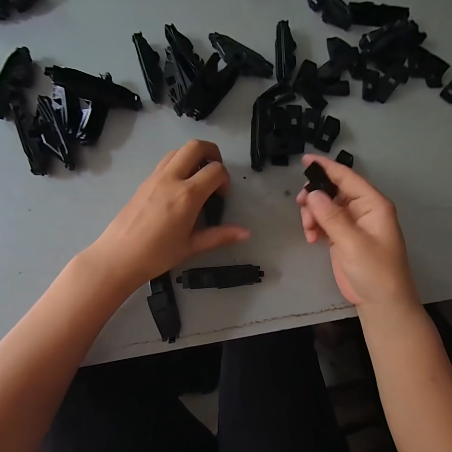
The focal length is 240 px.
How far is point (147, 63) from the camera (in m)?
0.25
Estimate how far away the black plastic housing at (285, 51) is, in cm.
26.9
